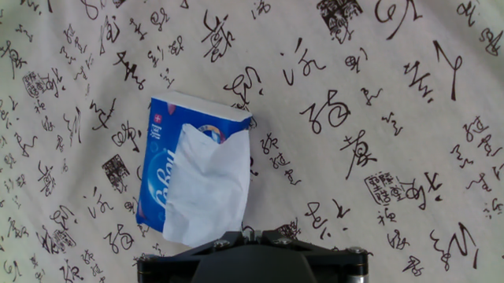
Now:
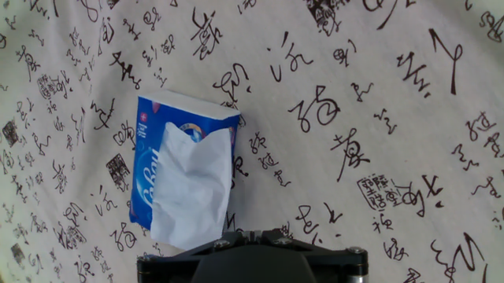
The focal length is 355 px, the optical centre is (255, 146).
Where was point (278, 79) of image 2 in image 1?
[290, 83]
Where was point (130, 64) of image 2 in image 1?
[134, 64]
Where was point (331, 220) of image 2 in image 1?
[339, 215]
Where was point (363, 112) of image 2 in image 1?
[372, 115]
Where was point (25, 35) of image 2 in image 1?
[11, 30]
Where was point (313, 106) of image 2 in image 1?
[325, 109]
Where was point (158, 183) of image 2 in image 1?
[173, 184]
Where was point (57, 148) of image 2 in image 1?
[45, 149]
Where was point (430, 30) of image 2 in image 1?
[434, 41]
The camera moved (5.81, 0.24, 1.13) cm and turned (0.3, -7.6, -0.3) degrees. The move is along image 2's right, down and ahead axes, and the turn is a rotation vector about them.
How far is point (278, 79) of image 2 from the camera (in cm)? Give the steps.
In image 1: (290, 83)
Lens distortion: small
Corrected for the turn = (290, 83) rotated by (-0.3, 7.6, 0.3) degrees = (339, 84)
Parallax in x = 339 − 278 = 61 px
Pixels from centre = 339 − 255 = 84 px
Depth = (focal length × move right − pixels from centre × move ahead) ÷ parallax = (355 × 5.81 − 84 × 1.13) ÷ 61 = (2062.55 − 94.92) ÷ 61 = 1967.63 ÷ 61 = 32.3 cm
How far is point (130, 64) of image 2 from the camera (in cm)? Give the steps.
In image 1: (134, 64)
Lens distortion: small
Corrected for the turn = (134, 64) rotated by (-0.3, 7.6, 0.3) degrees = (185, 68)
Parallax in x = 185 − 130 = 55 px
Pixels from centre = 185 − 255 = -70 px
Depth = (focal length × move right − pixels from centre × move ahead) ÷ parallax = (355 × 5.81 − (-70) × 1.13) ÷ 55 = (2062.55 − (-79.1)) ÷ 55 = 2141.65 ÷ 55 = 38.9 cm
